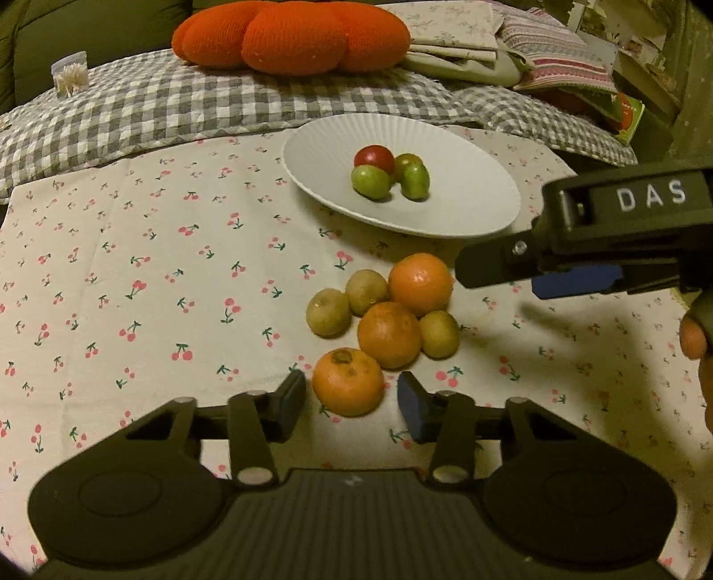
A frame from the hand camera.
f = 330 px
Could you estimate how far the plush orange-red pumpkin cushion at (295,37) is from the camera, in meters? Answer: roughly 0.291 m
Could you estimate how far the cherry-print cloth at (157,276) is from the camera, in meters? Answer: roughly 0.208 m
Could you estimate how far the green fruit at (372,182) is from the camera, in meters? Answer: roughly 0.262 m
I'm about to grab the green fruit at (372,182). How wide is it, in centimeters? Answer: roughly 3.6 cm
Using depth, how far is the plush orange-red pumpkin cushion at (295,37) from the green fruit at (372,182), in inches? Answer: roughly 8.8 in
